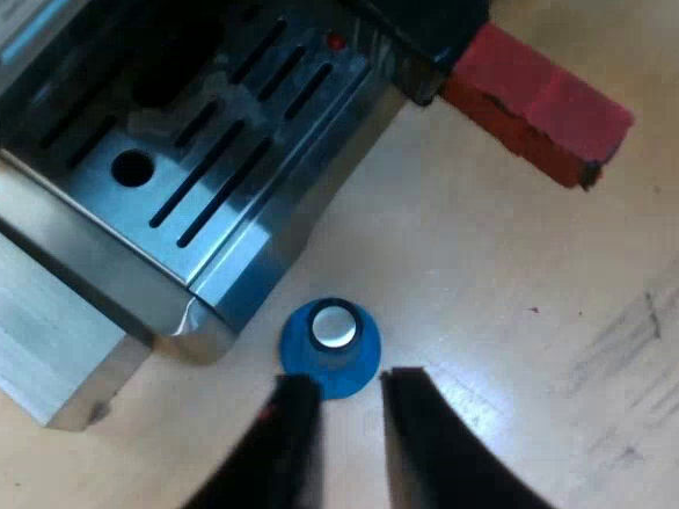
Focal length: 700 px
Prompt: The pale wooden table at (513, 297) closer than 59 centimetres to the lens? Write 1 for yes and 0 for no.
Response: 1

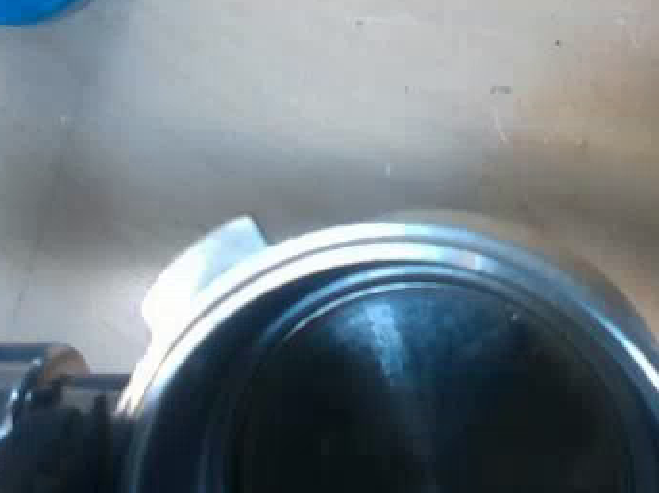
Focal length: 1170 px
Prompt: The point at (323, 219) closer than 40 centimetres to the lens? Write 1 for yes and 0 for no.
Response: 1

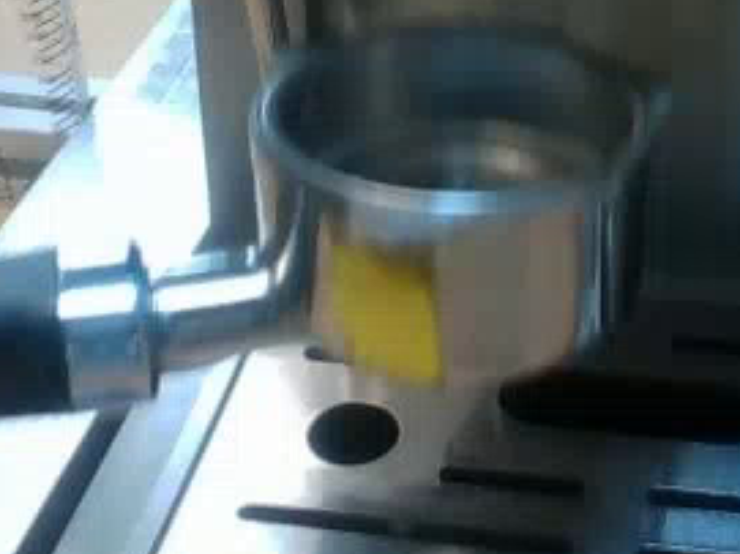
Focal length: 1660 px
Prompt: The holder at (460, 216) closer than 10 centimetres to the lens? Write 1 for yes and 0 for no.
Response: 0

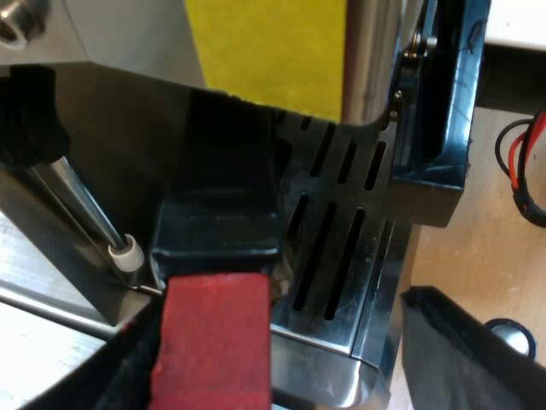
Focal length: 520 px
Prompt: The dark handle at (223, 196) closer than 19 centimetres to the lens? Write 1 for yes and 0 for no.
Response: 1

